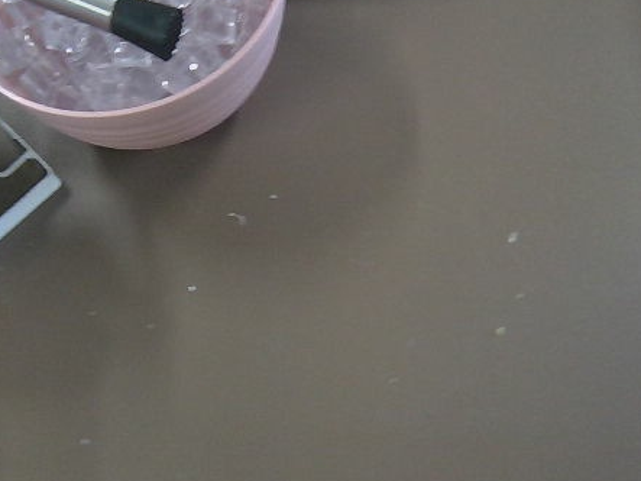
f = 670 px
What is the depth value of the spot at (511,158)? Somewhere near 16.9 inches.
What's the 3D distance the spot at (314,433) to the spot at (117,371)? 4.8 inches
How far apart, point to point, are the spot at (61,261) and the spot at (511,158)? Just about 11.5 inches.
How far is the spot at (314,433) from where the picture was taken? Maybe 14.6 inches.
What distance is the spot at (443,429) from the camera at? Its depth is about 14.4 inches.
